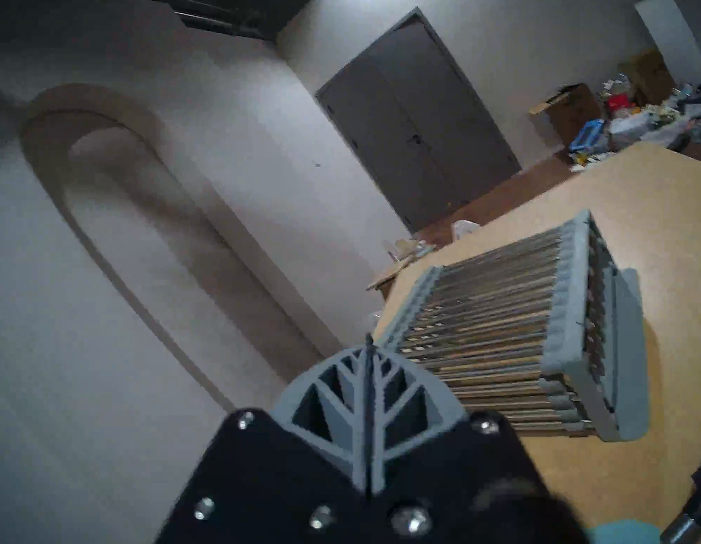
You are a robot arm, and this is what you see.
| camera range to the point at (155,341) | 4.1 feet. |
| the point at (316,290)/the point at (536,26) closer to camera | The point at (316,290). |
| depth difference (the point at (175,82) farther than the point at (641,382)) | 5.8 feet. |
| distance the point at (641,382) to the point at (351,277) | 7.5 feet. |
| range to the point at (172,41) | 7.0 feet. |
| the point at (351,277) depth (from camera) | 8.2 feet. |
